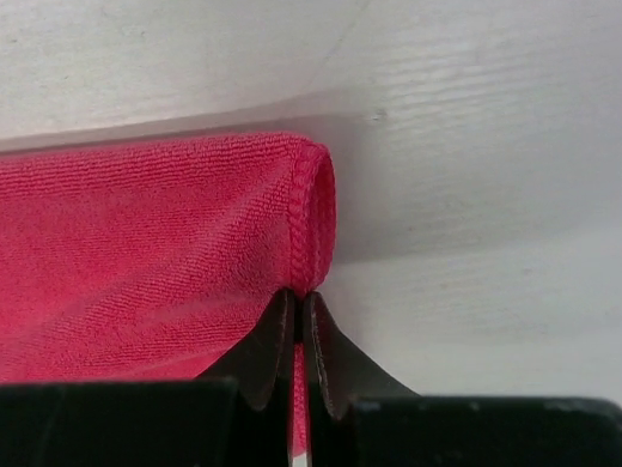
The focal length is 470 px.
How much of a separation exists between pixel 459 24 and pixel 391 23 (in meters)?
0.017

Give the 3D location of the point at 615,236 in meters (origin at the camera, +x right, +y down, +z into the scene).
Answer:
(0.099, 0.001, 0.152)

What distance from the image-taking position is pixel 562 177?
14.2 centimetres

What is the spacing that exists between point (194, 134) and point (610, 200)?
0.128m

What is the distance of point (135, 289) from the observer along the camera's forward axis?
157mm

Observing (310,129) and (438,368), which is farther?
(438,368)

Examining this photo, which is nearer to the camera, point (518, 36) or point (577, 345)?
point (518, 36)

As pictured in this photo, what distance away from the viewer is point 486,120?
133 mm

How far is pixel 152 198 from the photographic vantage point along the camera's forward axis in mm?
143

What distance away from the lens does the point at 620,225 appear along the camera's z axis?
150 millimetres

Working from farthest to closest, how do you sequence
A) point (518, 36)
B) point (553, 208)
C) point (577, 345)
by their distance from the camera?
1. point (577, 345)
2. point (553, 208)
3. point (518, 36)

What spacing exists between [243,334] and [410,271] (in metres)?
0.062

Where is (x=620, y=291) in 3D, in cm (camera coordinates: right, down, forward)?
(10.8, 2.0, 16.5)

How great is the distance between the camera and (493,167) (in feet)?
0.462

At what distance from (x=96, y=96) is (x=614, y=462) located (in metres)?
0.141

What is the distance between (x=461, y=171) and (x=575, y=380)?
0.366ft

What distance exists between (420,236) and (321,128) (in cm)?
4.9

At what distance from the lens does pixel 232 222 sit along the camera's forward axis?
0.142m

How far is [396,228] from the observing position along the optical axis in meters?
0.153

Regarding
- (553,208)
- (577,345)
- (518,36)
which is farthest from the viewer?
(577,345)

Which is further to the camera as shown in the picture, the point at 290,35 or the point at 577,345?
the point at 577,345

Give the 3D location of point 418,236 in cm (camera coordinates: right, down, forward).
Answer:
(3.5, 0.1, 15.5)

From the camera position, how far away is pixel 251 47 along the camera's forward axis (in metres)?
0.124
